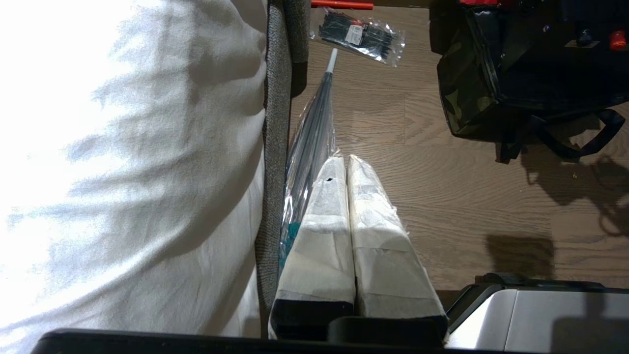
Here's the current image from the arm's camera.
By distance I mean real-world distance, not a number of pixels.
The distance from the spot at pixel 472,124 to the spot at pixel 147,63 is 64 centimeters.
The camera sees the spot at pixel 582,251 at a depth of 67 centimeters.
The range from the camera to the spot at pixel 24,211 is 13 centimeters.
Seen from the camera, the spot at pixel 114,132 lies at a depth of 15 centimeters.
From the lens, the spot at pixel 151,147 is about 17 centimeters away.
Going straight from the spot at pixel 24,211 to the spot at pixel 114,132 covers 5 centimeters.
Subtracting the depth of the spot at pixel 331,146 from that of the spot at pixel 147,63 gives -55 centimeters.
